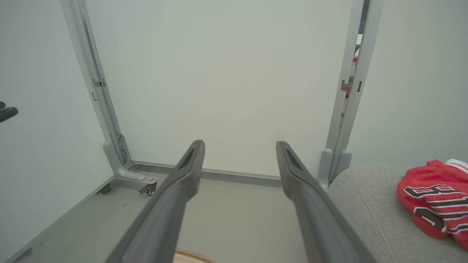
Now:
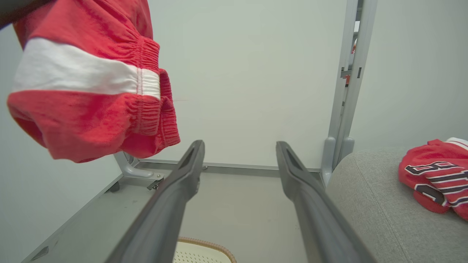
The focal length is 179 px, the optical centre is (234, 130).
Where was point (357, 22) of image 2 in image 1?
[360, 35]
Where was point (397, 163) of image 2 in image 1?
[396, 182]
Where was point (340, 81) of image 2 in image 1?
[340, 92]
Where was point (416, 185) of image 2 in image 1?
[416, 207]
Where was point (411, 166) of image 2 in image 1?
[411, 188]
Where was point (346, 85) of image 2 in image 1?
[346, 96]
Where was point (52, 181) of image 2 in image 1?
[40, 181]
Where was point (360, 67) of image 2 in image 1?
[361, 81]
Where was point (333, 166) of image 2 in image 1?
[329, 180]
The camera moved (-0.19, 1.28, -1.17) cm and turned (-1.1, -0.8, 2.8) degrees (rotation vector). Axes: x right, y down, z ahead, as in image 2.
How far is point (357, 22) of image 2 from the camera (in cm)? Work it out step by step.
Match in image 1: (360, 35)
Lens distortion: small
With the camera's turn undone = (360, 35) rotated by (1.1, 0.8, -2.8) degrees = (360, 23)
Disparity in x = 360 − 357 = 3 px, too small to triangulate
Depth by eye ≈ 52.3 cm
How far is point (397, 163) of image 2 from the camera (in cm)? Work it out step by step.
Match in image 1: (396, 182)
Lens distortion: too large to triangulate
Depth by eye ≈ 34.7 cm
